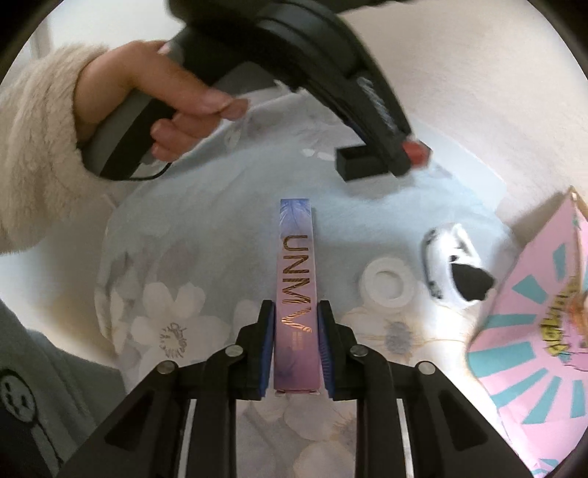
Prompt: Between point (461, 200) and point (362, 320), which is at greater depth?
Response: Point (461, 200)

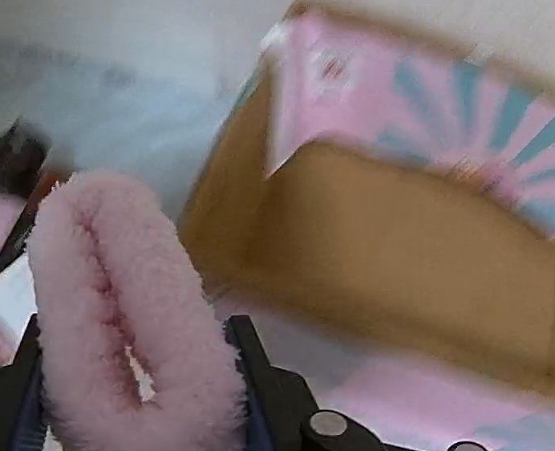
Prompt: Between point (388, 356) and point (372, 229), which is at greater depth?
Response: Point (372, 229)

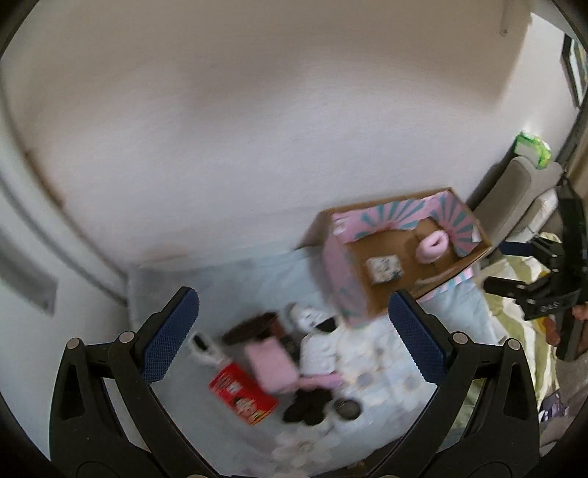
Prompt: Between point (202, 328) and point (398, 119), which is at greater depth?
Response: Point (202, 328)

